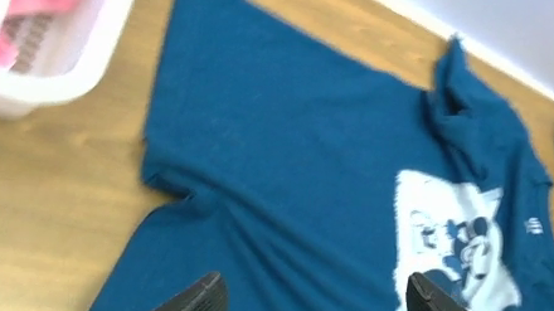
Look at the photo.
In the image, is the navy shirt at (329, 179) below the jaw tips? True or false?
False
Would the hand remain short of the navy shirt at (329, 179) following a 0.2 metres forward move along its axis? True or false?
True
